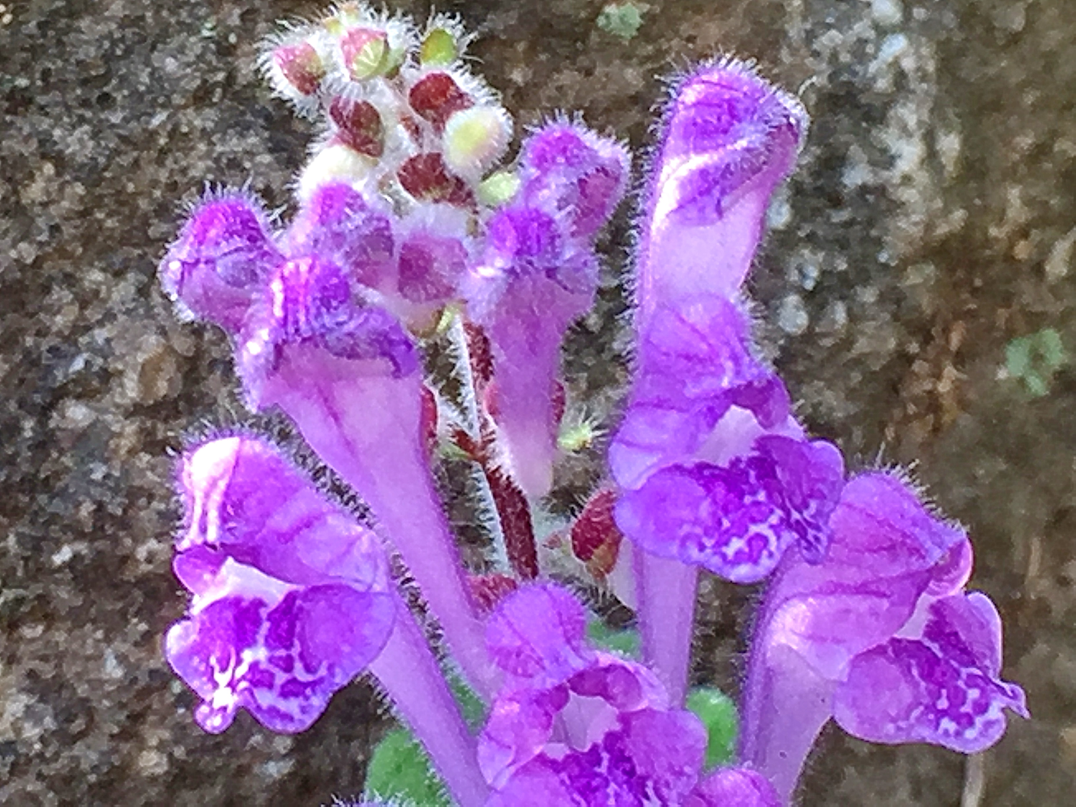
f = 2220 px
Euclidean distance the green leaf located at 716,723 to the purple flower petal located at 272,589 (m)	0.03
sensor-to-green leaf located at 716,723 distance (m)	0.11
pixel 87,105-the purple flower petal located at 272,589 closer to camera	purple flower petal located at 272,589
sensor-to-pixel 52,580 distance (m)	0.12
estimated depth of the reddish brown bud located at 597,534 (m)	0.10
